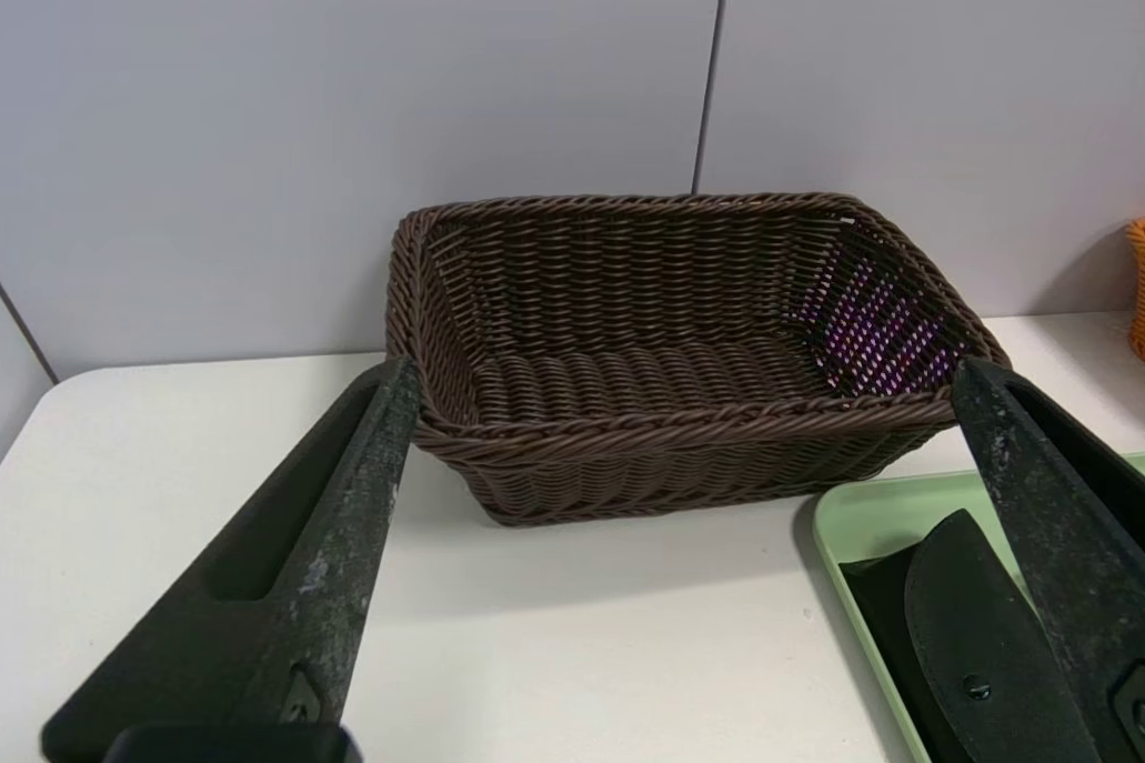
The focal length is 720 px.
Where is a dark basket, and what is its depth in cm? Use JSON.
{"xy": [672, 443], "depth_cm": 29.8}
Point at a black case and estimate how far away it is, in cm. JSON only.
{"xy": [982, 655], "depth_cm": 30.1}
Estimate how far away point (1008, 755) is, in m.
0.272
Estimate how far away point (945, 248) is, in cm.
51.1
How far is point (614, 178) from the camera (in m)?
0.430
